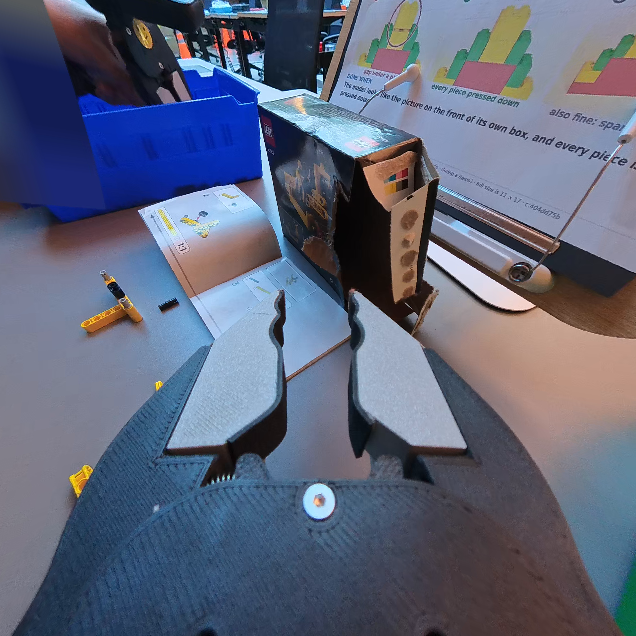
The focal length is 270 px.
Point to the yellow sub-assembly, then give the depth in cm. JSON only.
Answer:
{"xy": [106, 319], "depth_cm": 22.4}

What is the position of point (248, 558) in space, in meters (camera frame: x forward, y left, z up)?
(0.043, 0.011, -0.039)

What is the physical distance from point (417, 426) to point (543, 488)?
0.086ft

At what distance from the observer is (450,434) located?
0.066 meters

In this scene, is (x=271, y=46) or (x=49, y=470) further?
(x=271, y=46)

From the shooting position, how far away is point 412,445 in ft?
0.207

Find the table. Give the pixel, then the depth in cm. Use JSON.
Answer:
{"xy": [51, 361], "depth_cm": 20.6}

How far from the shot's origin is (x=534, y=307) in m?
0.232

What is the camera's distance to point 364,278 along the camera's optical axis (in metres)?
0.194

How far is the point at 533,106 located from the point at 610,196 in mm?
70

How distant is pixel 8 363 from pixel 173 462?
0.251 metres

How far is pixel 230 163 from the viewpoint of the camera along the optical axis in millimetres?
369

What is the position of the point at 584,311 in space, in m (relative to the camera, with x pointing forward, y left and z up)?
(0.152, -0.152, 0.004)

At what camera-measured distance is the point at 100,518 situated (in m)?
0.050

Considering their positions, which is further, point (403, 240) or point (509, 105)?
point (509, 105)

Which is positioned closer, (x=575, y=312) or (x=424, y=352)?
(x=424, y=352)

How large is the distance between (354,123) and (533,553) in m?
0.206

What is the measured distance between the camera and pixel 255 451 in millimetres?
69

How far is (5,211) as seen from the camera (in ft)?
1.170
